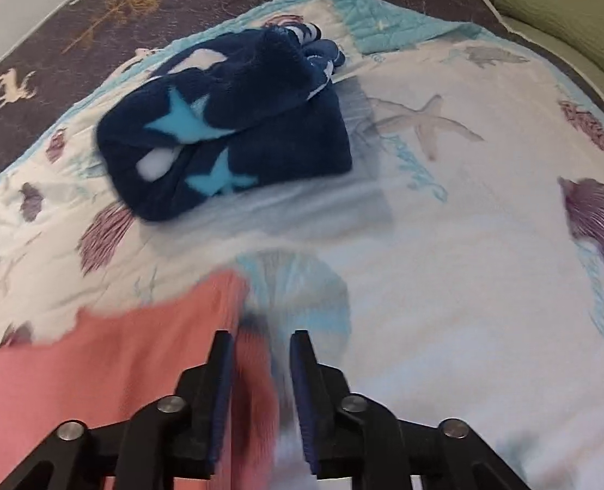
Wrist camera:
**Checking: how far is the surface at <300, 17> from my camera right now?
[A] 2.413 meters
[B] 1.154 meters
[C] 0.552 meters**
C

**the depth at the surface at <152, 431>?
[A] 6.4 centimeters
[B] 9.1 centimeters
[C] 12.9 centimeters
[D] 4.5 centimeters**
A

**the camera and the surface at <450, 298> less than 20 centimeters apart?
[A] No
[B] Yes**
B

